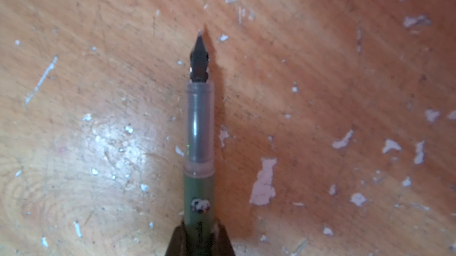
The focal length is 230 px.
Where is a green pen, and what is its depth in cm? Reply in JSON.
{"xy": [199, 156], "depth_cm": 8.1}
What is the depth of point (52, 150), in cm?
9.4
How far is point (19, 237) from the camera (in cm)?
10.2
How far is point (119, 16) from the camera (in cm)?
8.2
